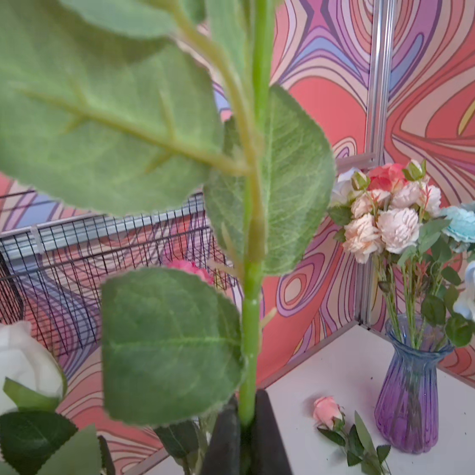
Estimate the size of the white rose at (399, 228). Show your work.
Actual size ≈ 5.9 cm
Edges: (394, 209), (406, 248)
Size in the image = √((406 − 394)² + (248 − 209)²) = 41 px
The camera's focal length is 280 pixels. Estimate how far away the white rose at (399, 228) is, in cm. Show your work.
Distance = focal length × actual size ÷ size in the image = 280 × 5.9 ÷ 41 = 40.3 cm
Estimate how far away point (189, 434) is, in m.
0.20
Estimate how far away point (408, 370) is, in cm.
47.8
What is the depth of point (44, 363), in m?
0.17
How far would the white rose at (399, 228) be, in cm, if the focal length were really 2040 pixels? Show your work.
Distance = focal length × actual size ÷ size in the image = 2040 × 5.9 ÷ 41 = 293.6 cm
